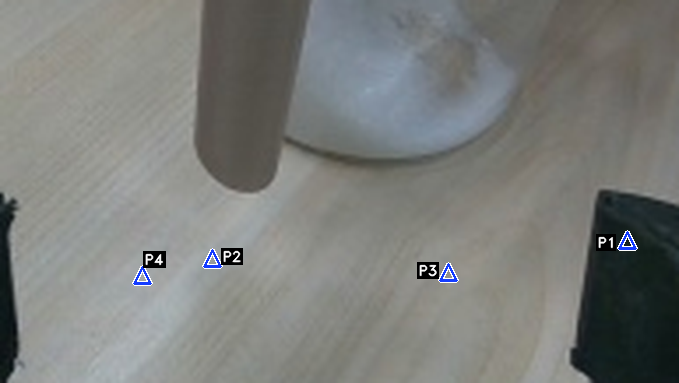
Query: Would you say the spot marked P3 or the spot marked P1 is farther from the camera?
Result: spot marked P3
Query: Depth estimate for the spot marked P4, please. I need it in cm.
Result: 15.7
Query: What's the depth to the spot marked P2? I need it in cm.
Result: 16.3
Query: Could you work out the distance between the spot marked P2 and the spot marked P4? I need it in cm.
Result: 1.5
